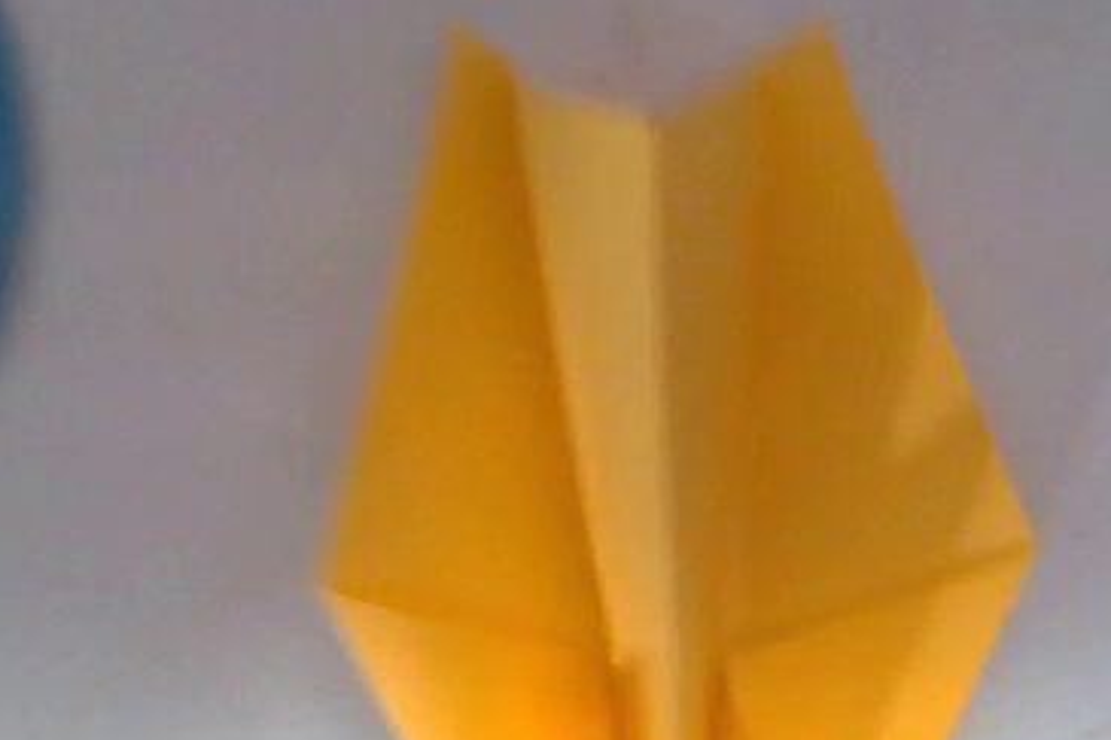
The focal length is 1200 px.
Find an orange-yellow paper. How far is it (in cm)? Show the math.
Location: (686, 552)
Endpoints: (375, 693), (992, 441)
Size in the image = √((992 − 375)² + (693 − 441)²) = 666 px
Real size ≈ 11.9 cm
Depth = focal length × real size / size in the image = 1200 × 11.9 / 666 = 21.4 cm
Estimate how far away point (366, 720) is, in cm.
21.7
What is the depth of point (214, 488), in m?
0.218
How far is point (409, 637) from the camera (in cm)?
21.3
